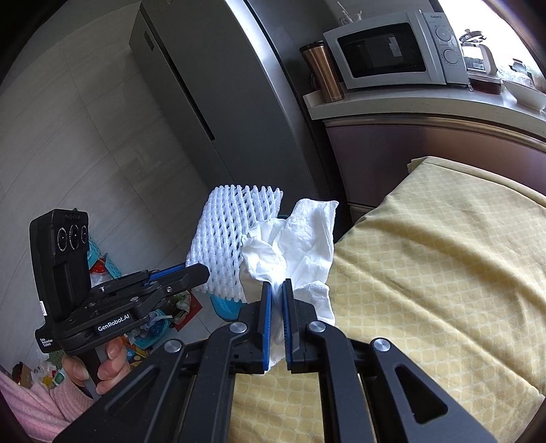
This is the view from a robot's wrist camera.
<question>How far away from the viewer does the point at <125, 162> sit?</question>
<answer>Approximately 99.5 centimeters.</answer>
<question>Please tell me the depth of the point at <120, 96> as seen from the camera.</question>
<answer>Depth: 81.9 centimeters.</answer>
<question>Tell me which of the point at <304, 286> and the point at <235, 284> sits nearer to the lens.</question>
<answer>Going with the point at <304, 286>.</answer>
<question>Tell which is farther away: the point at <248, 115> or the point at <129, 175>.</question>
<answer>I'd go with the point at <129, 175>.</answer>
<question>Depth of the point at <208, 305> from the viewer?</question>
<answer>About 135.3 centimeters.</answer>
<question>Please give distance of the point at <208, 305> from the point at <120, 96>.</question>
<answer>Around 154.4 centimeters, point to point.</answer>
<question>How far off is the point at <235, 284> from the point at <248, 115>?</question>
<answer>Roughly 63.6 centimeters.</answer>
